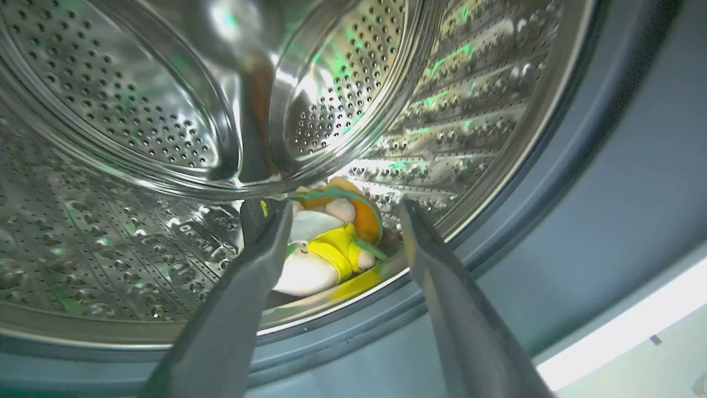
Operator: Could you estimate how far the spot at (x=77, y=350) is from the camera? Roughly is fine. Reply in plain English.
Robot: Somewhere near 5 in.
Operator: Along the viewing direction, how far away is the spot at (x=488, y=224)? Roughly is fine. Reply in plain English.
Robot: About 7 in from the camera.
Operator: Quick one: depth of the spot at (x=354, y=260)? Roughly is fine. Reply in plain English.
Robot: 10 in, roughly.
